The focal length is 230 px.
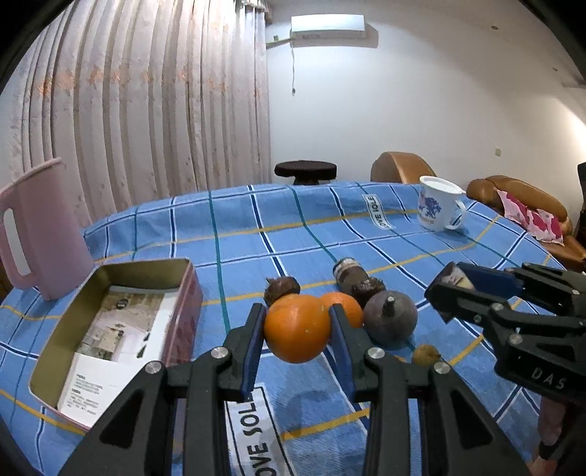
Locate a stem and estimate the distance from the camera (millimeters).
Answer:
(390, 303), 165 millimeters

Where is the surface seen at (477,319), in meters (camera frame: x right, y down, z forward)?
(0.102, 0.037, 0.091)

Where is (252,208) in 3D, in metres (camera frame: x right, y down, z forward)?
(-0.076, -0.080, 0.395)

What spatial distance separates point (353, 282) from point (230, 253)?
0.187 meters

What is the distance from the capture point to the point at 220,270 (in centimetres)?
29.0

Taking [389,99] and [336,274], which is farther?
[389,99]

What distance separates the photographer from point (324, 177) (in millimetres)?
2075

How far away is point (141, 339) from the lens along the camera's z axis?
0.590 feet

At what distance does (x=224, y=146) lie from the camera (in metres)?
1.661

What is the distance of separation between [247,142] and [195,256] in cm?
198.9

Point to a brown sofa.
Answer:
(520,190)

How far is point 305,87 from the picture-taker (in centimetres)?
205.1

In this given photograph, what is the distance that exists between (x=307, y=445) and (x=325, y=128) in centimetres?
269.9

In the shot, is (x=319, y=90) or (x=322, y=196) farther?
(x=319, y=90)

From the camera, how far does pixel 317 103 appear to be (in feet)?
7.044

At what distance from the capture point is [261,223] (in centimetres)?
39.2

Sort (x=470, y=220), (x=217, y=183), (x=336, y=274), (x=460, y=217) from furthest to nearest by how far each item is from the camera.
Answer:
(x=217, y=183)
(x=470, y=220)
(x=460, y=217)
(x=336, y=274)

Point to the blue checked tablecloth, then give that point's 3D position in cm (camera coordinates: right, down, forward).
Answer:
(256,234), at (-6.5, -3.0, 37.7)

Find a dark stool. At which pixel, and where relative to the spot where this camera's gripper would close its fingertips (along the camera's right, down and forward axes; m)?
(306, 170), offset (0.104, -0.797, 1.870)

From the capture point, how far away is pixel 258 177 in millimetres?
2294

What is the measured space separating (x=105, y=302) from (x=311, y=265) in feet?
0.947

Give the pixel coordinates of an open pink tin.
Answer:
(183,311)

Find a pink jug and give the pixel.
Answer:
(37, 234)
